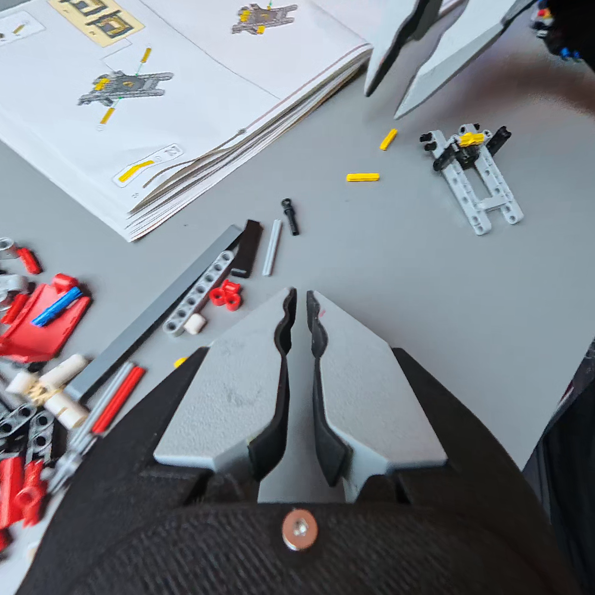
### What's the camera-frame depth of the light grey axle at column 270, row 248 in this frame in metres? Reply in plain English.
Somewhere near 0.18 metres.

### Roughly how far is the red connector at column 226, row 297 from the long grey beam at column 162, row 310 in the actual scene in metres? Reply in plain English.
Just about 0.03 metres.

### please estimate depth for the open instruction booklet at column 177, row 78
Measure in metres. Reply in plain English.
About 0.23 metres.

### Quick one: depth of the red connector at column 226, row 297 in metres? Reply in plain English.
Roughly 0.16 metres.

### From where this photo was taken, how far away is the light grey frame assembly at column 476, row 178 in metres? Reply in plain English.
It's roughly 0.24 metres from the lens.

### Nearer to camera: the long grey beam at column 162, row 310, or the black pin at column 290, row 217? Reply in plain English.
Should be the long grey beam.

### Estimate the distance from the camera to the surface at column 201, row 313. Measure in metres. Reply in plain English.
Around 0.16 metres.

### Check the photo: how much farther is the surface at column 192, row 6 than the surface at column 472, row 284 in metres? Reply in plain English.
0.06 metres.

